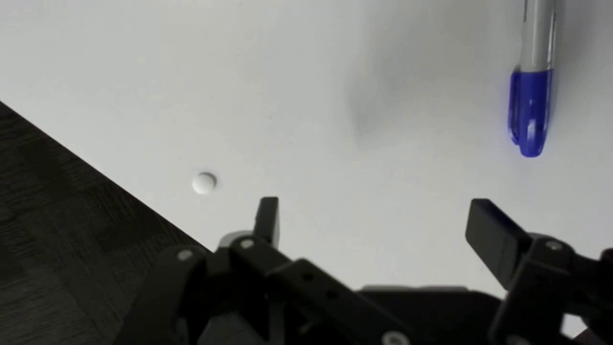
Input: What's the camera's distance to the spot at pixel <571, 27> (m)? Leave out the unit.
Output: 0.203
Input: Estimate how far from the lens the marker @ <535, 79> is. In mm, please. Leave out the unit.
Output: 201
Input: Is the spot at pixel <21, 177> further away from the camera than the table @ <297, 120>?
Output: Yes.
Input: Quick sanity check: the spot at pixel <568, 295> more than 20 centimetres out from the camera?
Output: No.
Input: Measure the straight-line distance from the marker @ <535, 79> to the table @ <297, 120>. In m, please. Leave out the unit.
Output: 0.138
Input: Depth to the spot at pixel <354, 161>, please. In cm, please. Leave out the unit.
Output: 21.6
